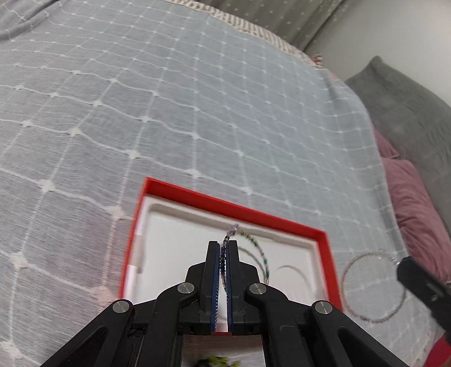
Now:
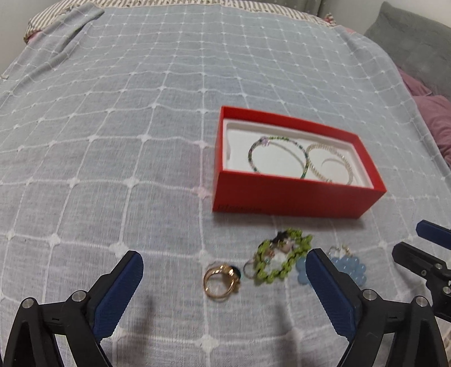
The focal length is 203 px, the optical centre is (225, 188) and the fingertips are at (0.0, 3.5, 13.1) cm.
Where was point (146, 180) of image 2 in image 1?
[35, 263]
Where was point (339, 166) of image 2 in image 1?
[294, 276]
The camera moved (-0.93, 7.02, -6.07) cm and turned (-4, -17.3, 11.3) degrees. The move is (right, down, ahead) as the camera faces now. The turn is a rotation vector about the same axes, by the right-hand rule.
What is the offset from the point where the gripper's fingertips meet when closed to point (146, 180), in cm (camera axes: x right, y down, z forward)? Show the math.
Match in image 1: (35, 263)
Lens distortion: too large to triangulate
Estimated depth: about 18.1 cm
Right of the camera: about -7.4 cm
Down from the camera: about -0.8 cm
Offset = (right, down, depth) - fingertips = (-7.4, -0.8, 18.1) - (0.0, 3.5, 13.1) = (-7.4, -4.3, 5.0) cm
Between the fingers? no
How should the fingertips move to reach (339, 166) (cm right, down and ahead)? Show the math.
Match in image 1: (294, 276)
Lens distortion: too large to triangulate
Estimated depth: about 19.1 cm
Right of the camera: about 12.2 cm
Down from the camera: about -2.4 cm
Offset = (right, down, depth) - fingertips = (12.2, -2.4, 19.1) - (0.0, 3.5, 13.1) = (12.2, -5.9, 6.0) cm
Between the fingers? no
